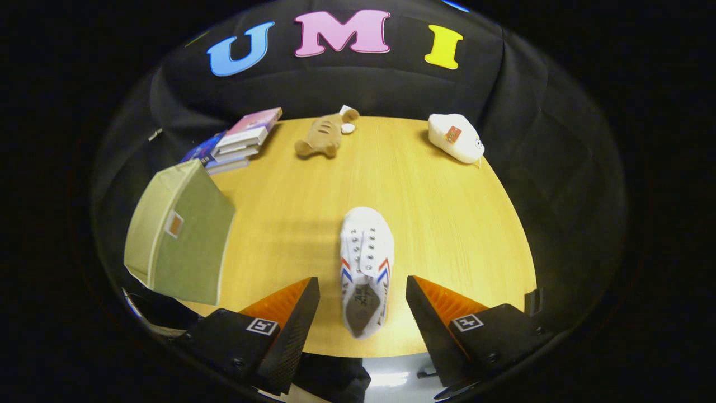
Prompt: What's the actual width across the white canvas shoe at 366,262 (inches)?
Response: Around 2.6 inches.

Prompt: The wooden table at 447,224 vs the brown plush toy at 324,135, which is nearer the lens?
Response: The wooden table.

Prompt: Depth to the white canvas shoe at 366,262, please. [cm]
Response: Around 22.9 centimeters.

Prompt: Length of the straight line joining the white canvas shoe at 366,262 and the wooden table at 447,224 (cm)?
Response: Around 18.6 centimeters.

